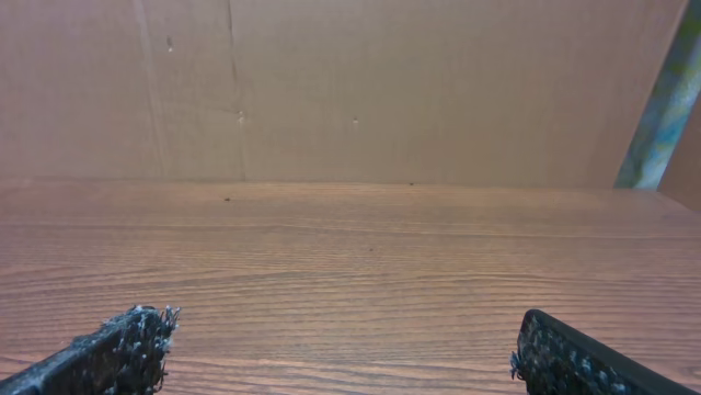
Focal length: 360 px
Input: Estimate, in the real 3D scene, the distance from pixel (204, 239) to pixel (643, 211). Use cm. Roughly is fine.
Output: 65 centimetres
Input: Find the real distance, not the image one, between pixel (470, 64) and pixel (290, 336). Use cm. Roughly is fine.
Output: 47 centimetres
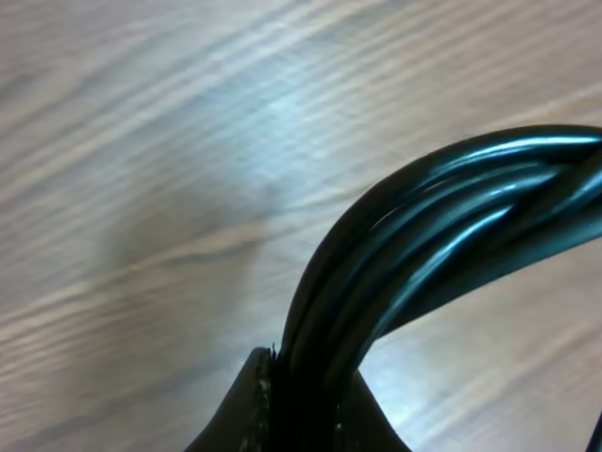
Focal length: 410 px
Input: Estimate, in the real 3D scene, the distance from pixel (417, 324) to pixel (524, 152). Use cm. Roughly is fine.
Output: 22 centimetres
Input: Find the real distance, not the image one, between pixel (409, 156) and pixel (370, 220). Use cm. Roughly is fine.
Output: 20 centimetres
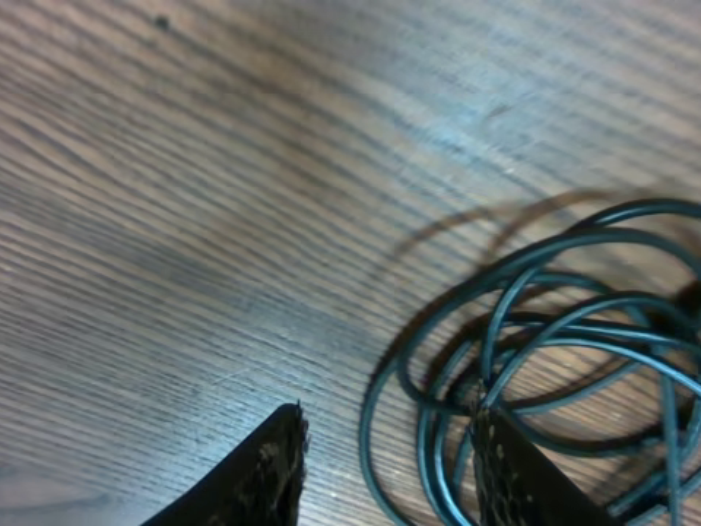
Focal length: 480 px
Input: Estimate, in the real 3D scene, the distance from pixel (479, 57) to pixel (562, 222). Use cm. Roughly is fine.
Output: 6 centimetres
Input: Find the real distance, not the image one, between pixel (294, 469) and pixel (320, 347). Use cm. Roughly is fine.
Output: 7 centimetres
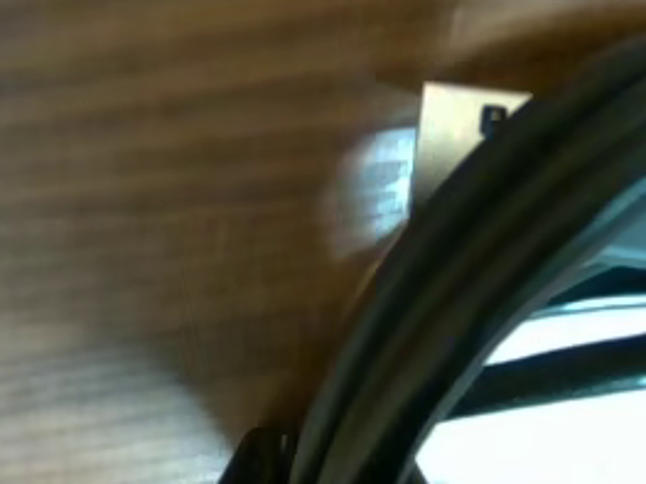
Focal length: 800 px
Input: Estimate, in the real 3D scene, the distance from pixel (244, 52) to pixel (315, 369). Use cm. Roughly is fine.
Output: 4 centimetres
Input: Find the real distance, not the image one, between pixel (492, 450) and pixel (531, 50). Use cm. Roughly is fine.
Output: 5 centimetres
